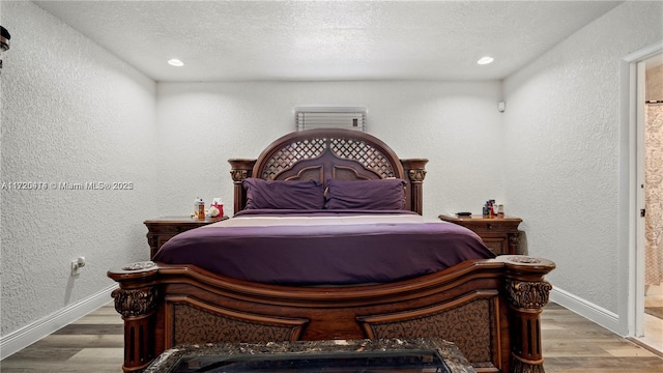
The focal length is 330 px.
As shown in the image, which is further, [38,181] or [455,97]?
[455,97]

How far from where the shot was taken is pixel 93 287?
2881mm

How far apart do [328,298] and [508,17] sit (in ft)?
8.21

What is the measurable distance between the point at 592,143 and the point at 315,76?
272 cm

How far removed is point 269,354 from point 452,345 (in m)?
0.74

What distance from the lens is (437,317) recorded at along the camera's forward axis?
1584mm

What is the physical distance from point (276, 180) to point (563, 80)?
287cm

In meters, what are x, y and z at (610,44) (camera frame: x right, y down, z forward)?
(2.06, -1.05, 2.43)

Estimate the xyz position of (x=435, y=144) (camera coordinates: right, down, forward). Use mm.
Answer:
(1269, -511, 4004)

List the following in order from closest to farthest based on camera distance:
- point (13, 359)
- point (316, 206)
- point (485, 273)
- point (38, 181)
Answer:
point (485, 273), point (13, 359), point (38, 181), point (316, 206)

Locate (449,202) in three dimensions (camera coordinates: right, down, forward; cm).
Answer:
(143, 20, 399)

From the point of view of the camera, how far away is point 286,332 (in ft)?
5.10

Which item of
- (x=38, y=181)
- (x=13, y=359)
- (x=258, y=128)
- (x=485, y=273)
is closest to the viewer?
(x=485, y=273)

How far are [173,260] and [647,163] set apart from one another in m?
4.15

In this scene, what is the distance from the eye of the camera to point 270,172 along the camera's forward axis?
3.64m

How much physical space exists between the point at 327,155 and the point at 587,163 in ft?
7.59

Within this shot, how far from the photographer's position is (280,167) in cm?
365

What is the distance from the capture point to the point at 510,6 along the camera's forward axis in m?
2.40

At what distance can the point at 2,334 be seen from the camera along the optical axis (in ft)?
6.66

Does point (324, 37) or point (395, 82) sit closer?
point (324, 37)

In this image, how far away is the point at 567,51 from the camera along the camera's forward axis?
2.88 metres

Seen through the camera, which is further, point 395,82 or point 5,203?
point 395,82

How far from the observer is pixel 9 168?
7.04ft
